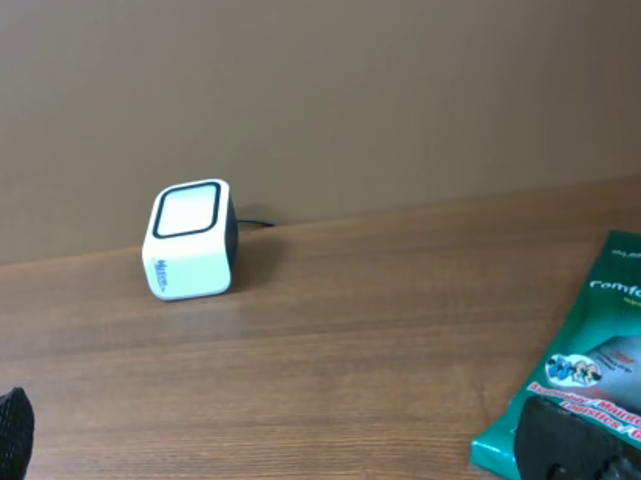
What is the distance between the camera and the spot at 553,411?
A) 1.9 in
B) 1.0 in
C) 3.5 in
C
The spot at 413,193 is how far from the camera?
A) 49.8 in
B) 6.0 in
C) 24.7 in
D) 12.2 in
C
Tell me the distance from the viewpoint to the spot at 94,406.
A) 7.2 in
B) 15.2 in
B
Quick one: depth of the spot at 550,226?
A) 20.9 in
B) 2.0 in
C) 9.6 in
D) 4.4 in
A
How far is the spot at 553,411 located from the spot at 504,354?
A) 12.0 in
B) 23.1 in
A
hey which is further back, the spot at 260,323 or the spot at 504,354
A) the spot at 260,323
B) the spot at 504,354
A
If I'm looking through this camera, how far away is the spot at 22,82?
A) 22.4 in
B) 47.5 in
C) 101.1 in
A
